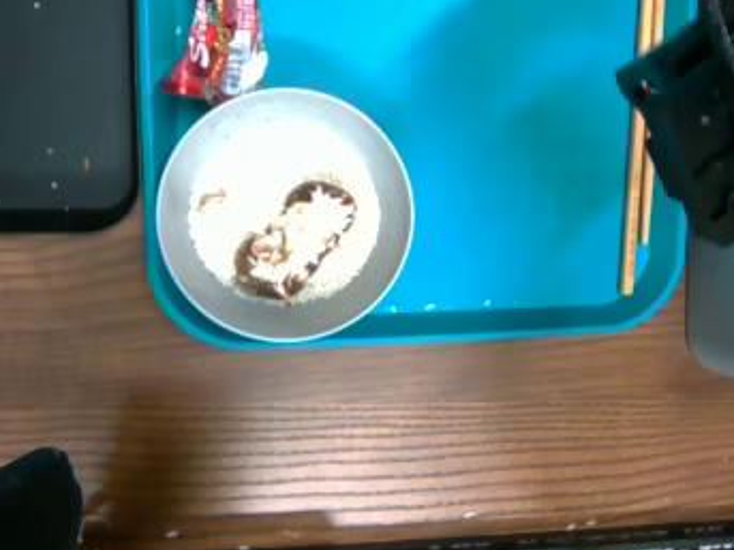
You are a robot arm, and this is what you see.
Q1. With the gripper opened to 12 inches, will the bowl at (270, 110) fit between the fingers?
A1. yes

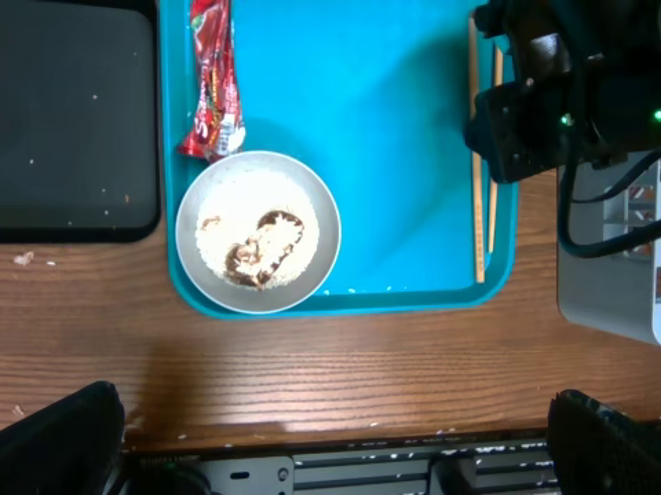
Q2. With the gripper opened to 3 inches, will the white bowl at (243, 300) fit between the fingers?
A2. no

